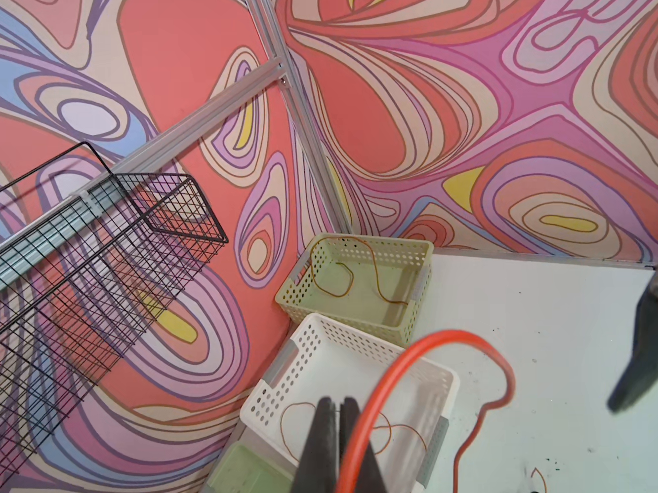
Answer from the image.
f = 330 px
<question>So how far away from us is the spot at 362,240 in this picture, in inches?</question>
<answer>30.4</answer>
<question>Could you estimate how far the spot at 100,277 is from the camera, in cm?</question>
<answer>45.8</answer>
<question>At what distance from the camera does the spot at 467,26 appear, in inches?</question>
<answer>19.7</answer>
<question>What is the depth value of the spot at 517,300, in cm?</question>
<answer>61.7</answer>
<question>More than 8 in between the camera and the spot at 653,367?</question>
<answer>Nope.</answer>
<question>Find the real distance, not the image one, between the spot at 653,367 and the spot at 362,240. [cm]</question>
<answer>67.6</answer>
